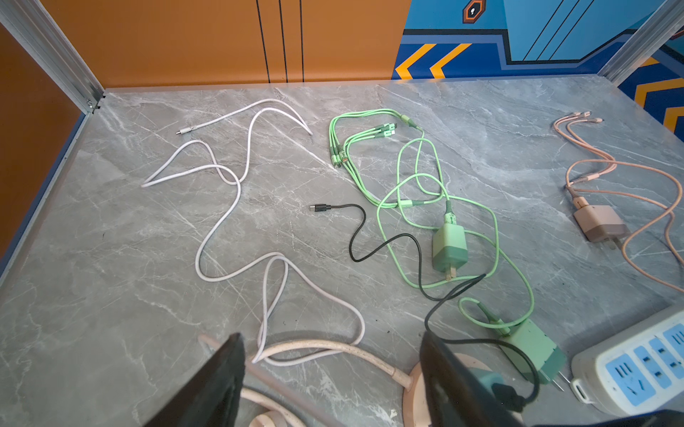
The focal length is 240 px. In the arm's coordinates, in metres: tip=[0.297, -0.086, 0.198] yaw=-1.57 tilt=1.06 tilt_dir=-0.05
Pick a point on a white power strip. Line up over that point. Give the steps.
White power strip: pixel (588, 364)
Going straight down, the gripper lands at: (320, 366)
Error right in the image ≈ 0.276 m
Error up in the image ≈ 0.000 m
Image right, in the arm's axes = (cos(yaw), sin(yaw)) = (cos(-1.57), sin(-1.57)) = (0.001, -1.000)
Image up, in the arm's axes = (-sin(yaw), cos(yaw)) = (1.000, 0.001)
Move = error right × image right + error up × image up = 0.276 × (0.001, -1.000) + 0.000 × (1.000, 0.001) = (0.000, -0.276) m
Goal = tip + move = (0.297, -0.086) + (0.000, -0.276) = (0.297, -0.362) m
Length of the move = √(0.000² + (-0.276)²) = 0.276 m
Lined up before the move (within 0.02 m)? 0.276 ≥ 0.02, so no
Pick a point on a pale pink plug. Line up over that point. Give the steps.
Pale pink plug: pixel (599, 223)
Going straight down, the gripper lands at: (320, 366)
Error right in the image ≈ 0.384 m
Error up in the image ≈ 0.157 m
Image right, in the arm's axes = (cos(yaw), sin(yaw)) = (cos(-1.57), sin(-1.57)) = (0.001, -1.000)
Image up, in the arm's axes = (-sin(yaw), cos(yaw)) = (1.000, 0.001)
Move = error right × image right + error up × image up = 0.384 × (0.001, -1.000) + 0.157 × (1.000, 0.001) = (0.157, -0.384) m
Goal = tip + move = (0.297, -0.086) + (0.157, -0.384) = (0.454, -0.470) m
Length of the move = √(0.157² + (-0.384)²) = 0.415 m
Lined up before the move (within 0.02 m)? 0.415 ≥ 0.02, so no
